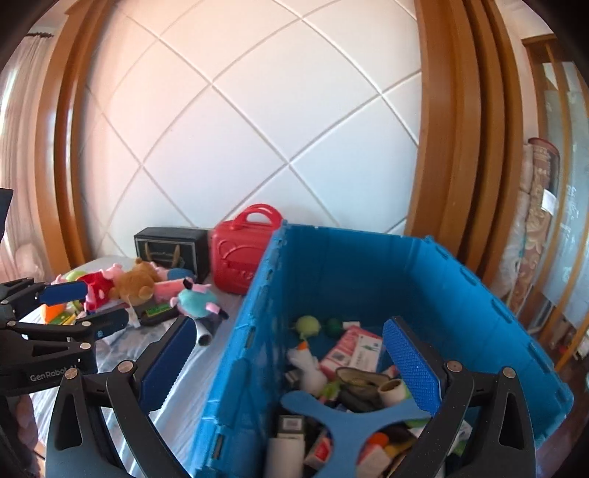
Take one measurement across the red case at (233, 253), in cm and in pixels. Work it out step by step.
Physical span ~ 29.5 cm
Endpoints: (217, 286), (259, 203)
Span in pixels = sqrt((259 - 217)**2 + (286 - 203)**2) = 93 px
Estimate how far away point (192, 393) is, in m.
0.38
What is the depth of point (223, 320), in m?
0.60
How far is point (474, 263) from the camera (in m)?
0.63
